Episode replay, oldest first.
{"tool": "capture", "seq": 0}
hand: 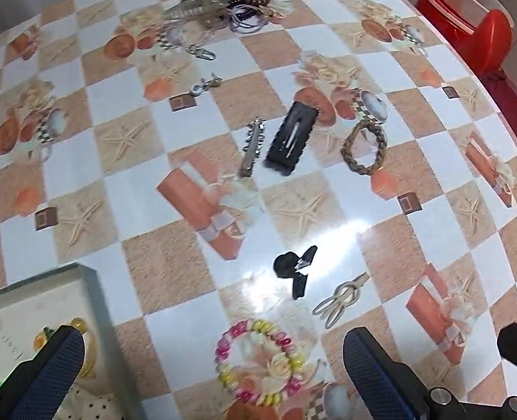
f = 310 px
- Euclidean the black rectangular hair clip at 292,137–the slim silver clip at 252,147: 4 cm
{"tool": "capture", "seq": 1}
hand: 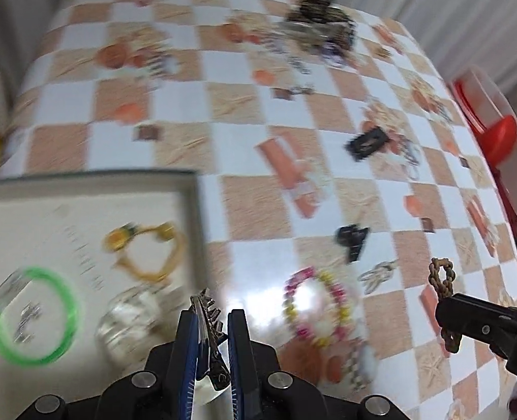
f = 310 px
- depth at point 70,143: 26 cm
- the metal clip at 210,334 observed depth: 13 cm
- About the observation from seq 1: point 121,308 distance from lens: 20 cm
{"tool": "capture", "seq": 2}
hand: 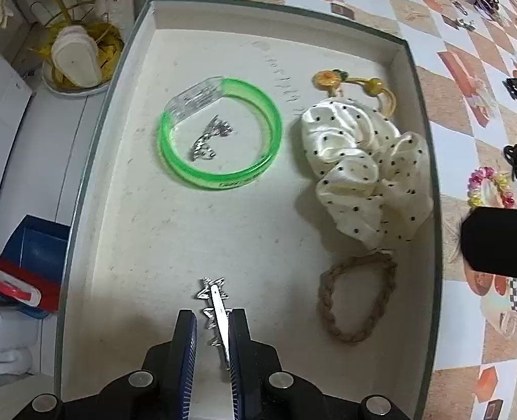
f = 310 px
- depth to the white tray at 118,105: 18 cm
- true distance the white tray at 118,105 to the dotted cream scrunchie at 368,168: 16 cm
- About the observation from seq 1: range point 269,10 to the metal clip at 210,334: 54 cm
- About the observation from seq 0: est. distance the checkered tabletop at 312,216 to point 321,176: 4 cm
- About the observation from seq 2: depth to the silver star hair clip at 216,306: 17 cm
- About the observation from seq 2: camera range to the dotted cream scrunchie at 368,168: 17 cm
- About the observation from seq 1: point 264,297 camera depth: 26 cm
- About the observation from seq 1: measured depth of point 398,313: 30 cm
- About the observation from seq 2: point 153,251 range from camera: 18 cm
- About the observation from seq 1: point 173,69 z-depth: 34 cm
